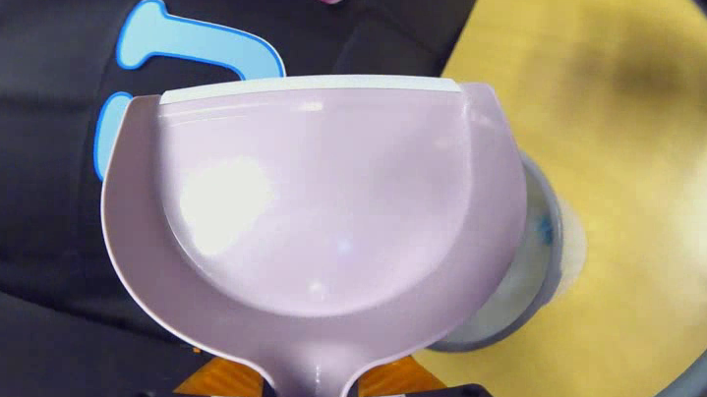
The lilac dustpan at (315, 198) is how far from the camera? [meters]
about 0.149 meters
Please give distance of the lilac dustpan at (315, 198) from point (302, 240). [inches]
about 0.9 inches
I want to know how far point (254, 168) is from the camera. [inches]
about 5.8 inches
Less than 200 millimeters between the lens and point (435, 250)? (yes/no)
yes
